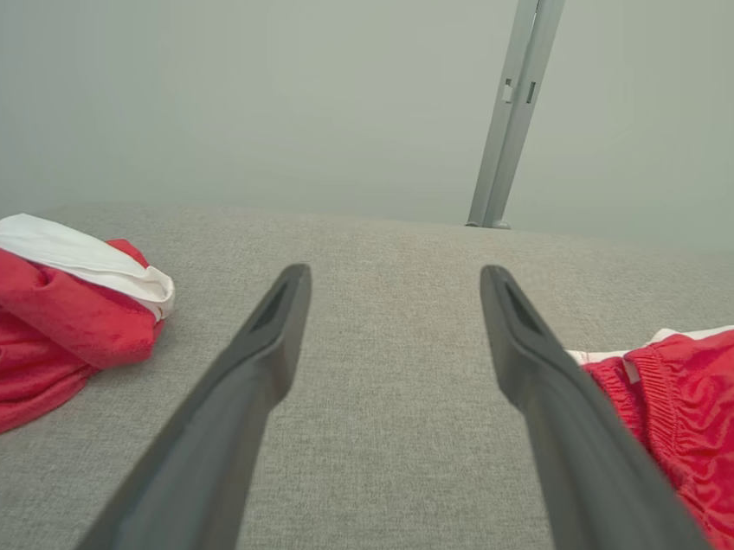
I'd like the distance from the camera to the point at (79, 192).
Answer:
~68 cm.
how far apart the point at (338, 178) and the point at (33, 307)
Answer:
~54 cm.
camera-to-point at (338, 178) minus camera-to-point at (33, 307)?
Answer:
~49 cm.
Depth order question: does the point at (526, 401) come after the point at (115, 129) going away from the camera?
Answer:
No.
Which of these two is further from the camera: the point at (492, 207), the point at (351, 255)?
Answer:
The point at (492, 207).
